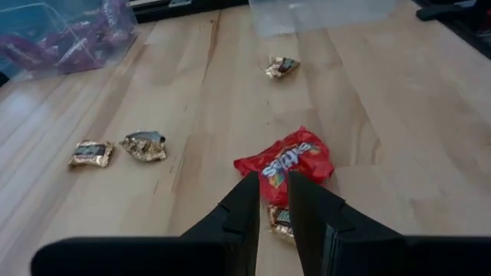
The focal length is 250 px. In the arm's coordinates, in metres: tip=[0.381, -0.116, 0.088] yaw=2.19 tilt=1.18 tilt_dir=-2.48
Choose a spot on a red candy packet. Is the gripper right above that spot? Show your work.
Red candy packet: at (297, 153)
Going straight down, the gripper lands at: (277, 260)
Error right in the picture ≈ 0.024 m
Error up in the picture ≈ 0.071 m
Picture right, in the arm's axes = (cos(yaw), sin(yaw)) = (cos(2.19), sin(2.19)) = (-0.580, 0.814)
Picture up, in the arm's axes = (-sin(yaw), cos(yaw)) = (-0.814, -0.580)
Move = error right × picture right + error up × picture up = 0.024 × (-0.580, 0.814) + 0.071 × (-0.814, -0.580) = (-0.072, -0.022) m
Target = tip + move = (0.381, -0.116) + (-0.072, -0.022) = (0.309, -0.138) m
Length of the move = √((-0.072)² + (-0.022)²) = 0.075 m
Lined up (within 0.02 m)? 0.075 ≥ 0.02, so no
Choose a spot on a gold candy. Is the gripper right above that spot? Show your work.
Gold candy: at (142, 142)
Going straight down, the gripper lands at: (277, 260)
Error right in the picture ≈ -0.124 m
Error up in the picture ≈ 0.113 m
Picture right, in the arm's axes = (cos(yaw), sin(yaw)) = (cos(2.19), sin(2.19)) = (-0.580, 0.814)
Picture up, in the arm's axes = (-sin(yaw), cos(yaw)) = (-0.814, -0.580)
Move = error right × picture right + error up × picture up = -0.124 × (-0.580, 0.814) + 0.113 × (-0.814, -0.580) = (-0.020, -0.166) m
Target = tip + move = (0.381, -0.116) + (-0.020, -0.166) = (0.361, -0.282) m
Length of the move = √((-0.020)² + (-0.166)²) = 0.167 m
Lined up (within 0.02 m)? 0.167 ≥ 0.02, so no
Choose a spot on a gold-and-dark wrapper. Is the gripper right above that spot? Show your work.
Gold-and-dark wrapper: at (93, 152)
Going straight down, the gripper lands at: (277, 260)
Error right in the picture ≈ -0.183 m
Error up in the picture ≈ 0.116 m
Picture right, in the arm's axes = (cos(yaw), sin(yaw)) = (cos(2.19), sin(2.19)) = (-0.580, 0.814)
Picture up, in the arm's axes = (-sin(yaw), cos(yaw)) = (-0.814, -0.580)
Move = error right × picture right + error up × picture up = -0.183 × (-0.580, 0.814) + 0.116 × (-0.814, -0.580) = (0.012, -0.216) m
Target = tip + move = (0.381, -0.116) + (0.012, -0.216) = (0.393, -0.332) m
Length of the move = √(0.012² + (-0.216)²) = 0.216 m
Lined up (within 0.02 m)? 0.216 ≥ 0.02, so no
